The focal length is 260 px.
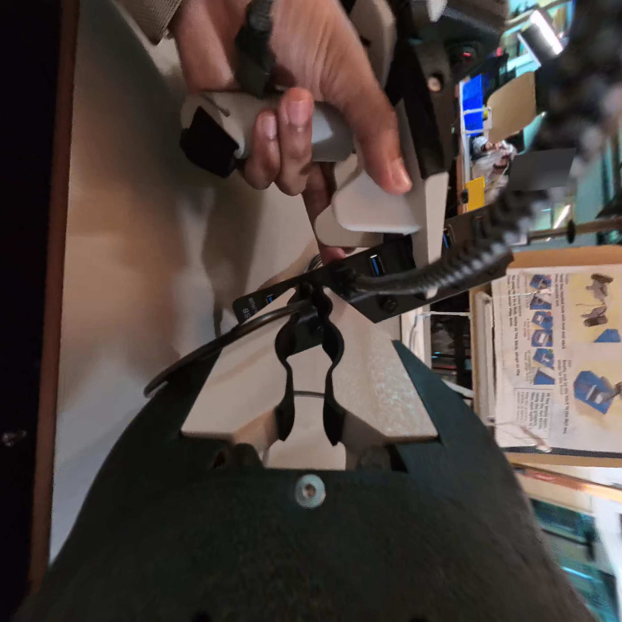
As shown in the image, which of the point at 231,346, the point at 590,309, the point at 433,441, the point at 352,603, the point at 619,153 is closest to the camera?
the point at 352,603

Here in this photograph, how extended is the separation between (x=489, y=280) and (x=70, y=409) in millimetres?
233

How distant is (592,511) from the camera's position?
4885 mm

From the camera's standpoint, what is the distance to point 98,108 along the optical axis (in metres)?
0.126

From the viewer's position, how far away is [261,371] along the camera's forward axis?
0.265 ft

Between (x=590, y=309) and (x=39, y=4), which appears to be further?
(x=590, y=309)

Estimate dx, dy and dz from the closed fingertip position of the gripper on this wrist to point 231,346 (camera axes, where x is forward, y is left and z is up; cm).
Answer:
(-6.1, 2.8, -2.7)

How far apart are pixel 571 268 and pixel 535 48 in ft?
6.608

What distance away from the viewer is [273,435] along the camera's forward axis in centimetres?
7.2

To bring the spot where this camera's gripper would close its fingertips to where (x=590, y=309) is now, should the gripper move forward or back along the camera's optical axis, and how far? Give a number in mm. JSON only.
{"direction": "forward", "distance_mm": 241}

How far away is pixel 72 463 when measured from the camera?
0.379 feet

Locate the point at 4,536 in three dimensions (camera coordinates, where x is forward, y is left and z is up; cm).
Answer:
(10.0, 11.8, -8.7)

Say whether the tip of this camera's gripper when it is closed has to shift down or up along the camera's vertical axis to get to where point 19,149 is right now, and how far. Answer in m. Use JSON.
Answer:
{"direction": "up", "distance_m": 0.051}

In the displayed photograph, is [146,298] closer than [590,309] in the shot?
Yes

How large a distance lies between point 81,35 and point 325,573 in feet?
0.709

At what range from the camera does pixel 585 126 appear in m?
0.038

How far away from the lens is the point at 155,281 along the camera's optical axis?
0.146 metres

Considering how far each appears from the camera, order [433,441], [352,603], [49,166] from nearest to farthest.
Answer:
[352,603] → [433,441] → [49,166]

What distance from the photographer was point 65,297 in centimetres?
11.5

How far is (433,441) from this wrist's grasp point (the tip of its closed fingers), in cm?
10.5

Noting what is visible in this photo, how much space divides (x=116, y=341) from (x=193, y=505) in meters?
0.114

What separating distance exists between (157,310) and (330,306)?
100 millimetres

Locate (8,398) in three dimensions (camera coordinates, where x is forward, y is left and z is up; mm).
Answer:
(102, 118, -34)

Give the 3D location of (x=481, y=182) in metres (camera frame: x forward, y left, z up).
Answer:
(1.727, -1.129, 0.848)

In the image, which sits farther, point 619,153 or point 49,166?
point 619,153

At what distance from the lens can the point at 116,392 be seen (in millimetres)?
130

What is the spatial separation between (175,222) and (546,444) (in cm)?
57.5
